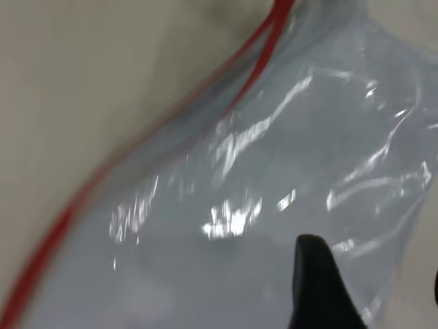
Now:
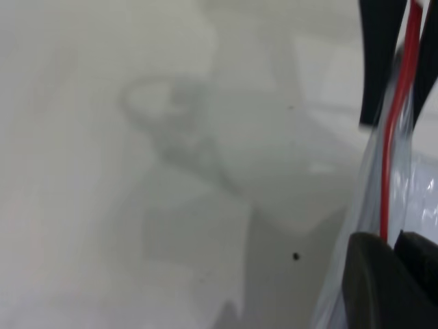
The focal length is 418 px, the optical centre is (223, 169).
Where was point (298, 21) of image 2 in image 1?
out of view
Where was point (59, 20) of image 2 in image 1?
out of view
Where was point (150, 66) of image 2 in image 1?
out of view
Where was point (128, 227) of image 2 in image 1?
[155, 116]
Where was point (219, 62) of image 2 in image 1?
out of view
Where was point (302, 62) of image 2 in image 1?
out of view
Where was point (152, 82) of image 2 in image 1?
out of view
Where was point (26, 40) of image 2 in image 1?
out of view
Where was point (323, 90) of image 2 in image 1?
out of view
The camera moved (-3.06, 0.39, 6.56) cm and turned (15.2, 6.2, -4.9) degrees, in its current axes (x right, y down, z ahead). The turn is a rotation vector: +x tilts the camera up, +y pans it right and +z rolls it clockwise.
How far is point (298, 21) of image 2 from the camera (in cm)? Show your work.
Same point in image 1: out of view, so can't triangulate
Depth by eye ≈ 35.8 cm
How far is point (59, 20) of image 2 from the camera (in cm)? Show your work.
Same point in image 1: out of view, so can't triangulate
Depth by eye ≈ 31.4 cm
